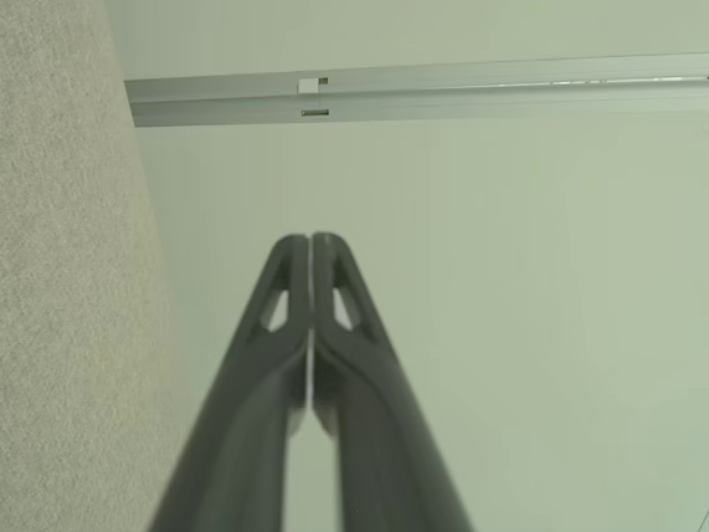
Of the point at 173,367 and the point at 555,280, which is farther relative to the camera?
the point at 555,280

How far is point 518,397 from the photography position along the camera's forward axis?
1023mm

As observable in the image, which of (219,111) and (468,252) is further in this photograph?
(468,252)

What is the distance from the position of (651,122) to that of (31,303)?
0.726m

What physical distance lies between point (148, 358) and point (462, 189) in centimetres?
51.6

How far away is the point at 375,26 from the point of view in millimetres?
686

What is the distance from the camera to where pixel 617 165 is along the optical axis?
785 mm

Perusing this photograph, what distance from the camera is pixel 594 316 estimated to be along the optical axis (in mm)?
925

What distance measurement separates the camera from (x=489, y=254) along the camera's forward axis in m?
0.871

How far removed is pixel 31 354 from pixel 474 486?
1.025m

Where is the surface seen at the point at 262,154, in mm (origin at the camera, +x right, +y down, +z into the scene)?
(-123, -150, 796)

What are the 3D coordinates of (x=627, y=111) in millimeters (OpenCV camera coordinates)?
(326, -187, 744)

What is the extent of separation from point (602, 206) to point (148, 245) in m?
0.619

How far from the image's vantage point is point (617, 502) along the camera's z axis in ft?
3.817

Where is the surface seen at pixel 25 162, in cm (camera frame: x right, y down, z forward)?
(-14.7, -4.6, 25.3)

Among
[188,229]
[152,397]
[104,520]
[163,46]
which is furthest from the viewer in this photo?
[188,229]

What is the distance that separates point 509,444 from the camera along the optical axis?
1085mm

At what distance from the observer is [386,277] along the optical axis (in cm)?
90.1

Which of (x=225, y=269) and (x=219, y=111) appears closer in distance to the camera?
(x=219, y=111)

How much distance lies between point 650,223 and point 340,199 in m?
0.407

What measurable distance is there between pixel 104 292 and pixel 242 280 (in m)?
0.572

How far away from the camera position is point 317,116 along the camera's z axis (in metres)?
0.758

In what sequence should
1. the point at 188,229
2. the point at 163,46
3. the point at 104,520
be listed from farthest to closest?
the point at 188,229
the point at 163,46
the point at 104,520
